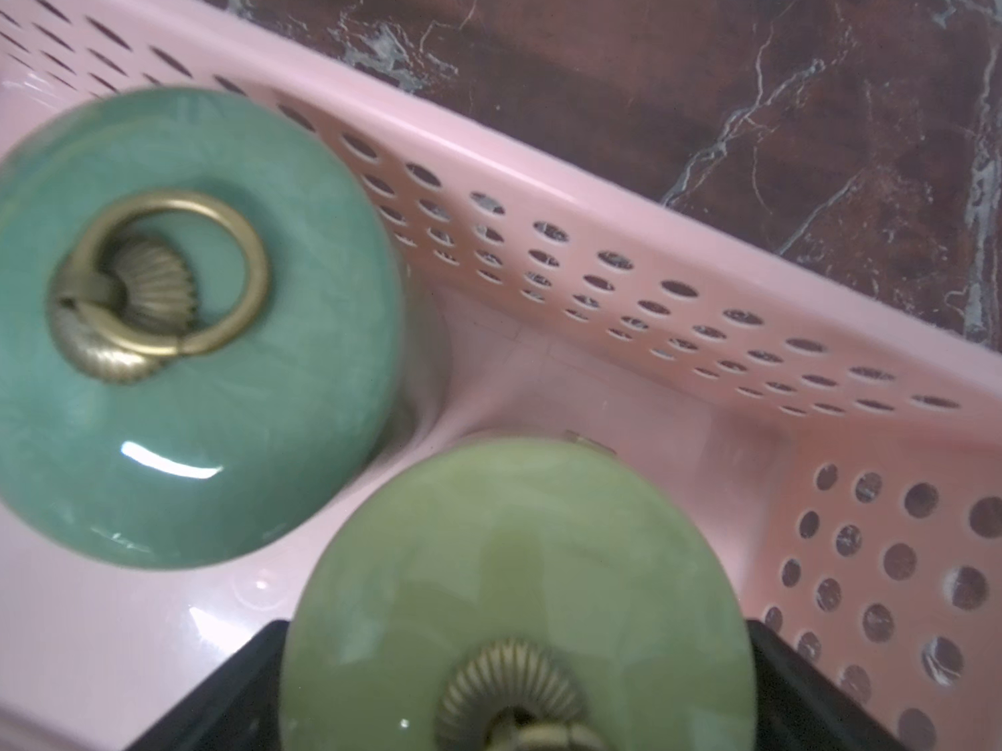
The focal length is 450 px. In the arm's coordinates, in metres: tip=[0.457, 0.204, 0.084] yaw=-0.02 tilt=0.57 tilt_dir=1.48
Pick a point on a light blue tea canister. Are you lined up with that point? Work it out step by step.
Light blue tea canister: pixel (173, 298)
Where the gripper would land: (514, 643)
Error right in the image ≈ -0.052 m
Error up in the image ≈ 0.059 m
Image right, in the arm's axes = (cos(yaw), sin(yaw)) = (cos(-0.02), sin(-0.02)) = (1.000, -0.020)
Image up, in the arm's axes = (-sin(yaw), cos(yaw)) = (0.020, 1.000)
Move = error right · image right + error up · image up = -0.052 · (1.000, -0.020) + 0.059 · (0.020, 1.000) = (-0.051, 0.060) m
Target = tip + move = (0.457, 0.204) + (-0.051, 0.060) = (0.406, 0.264) m
Length of the move = √((-0.051)² + 0.060²) = 0.079 m
Lined up (within 0.02 m)? 0.079 ≥ 0.02, so no
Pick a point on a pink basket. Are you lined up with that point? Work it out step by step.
Pink basket: pixel (913, 493)
Where the gripper would land: (514, 643)
Error right in the image ≈ 0.100 m
Error up in the image ≈ 0.028 m
Image right, in the arm's axes = (cos(yaw), sin(yaw)) = (cos(-0.02), sin(-0.02)) = (1.000, -0.020)
Image up, in the arm's axes = (-sin(yaw), cos(yaw)) = (0.020, 1.000)
Move = error right · image right + error up · image up = 0.100 · (1.000, -0.020) + 0.028 · (0.020, 1.000) = (0.101, 0.026) m
Target = tip + move = (0.457, 0.204) + (0.101, 0.026) = (0.558, 0.230) m
Length of the move = √(0.101² + 0.026²) = 0.104 m
Lined up (within 0.02 m)? 0.104 ≥ 0.02, so no
